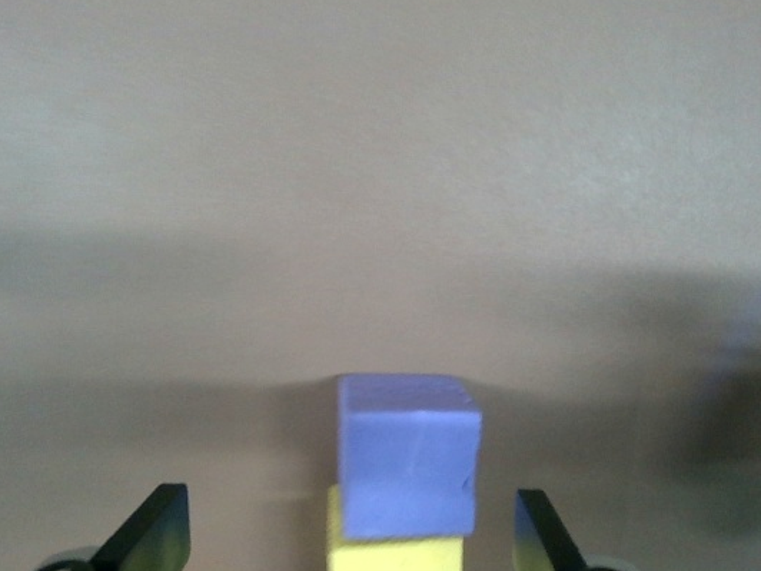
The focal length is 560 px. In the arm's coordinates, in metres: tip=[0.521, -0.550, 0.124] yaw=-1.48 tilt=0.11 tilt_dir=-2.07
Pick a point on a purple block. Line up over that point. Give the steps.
Purple block: at (409, 427)
Going straight down, the gripper lands at: (347, 431)
Gap right in the picture ≈ 0.026 m
Gap up in the picture ≈ 0.001 m
Picture right, in the arm's axes = (cos(yaw), sin(yaw)) = (cos(-1.48), sin(-1.48)) = (0.091, -0.996)
Picture up, in the arm's axes = (-sin(yaw), cos(yaw)) = (0.996, 0.091)
Move = gap right × picture right + gap up × picture up = 0.026 × (0.091, -0.996) + 0.001 × (0.996, 0.091) = (0.003, -0.026) m
New position = tip + move = (0.521, -0.550) + (0.003, -0.026) = (0.524, -0.576) m
Length of the move = √(0.003² + (-0.026)²) = 0.026 m
Lined up before the move (within 0.02 m)? 0.026 ≥ 0.02, so no
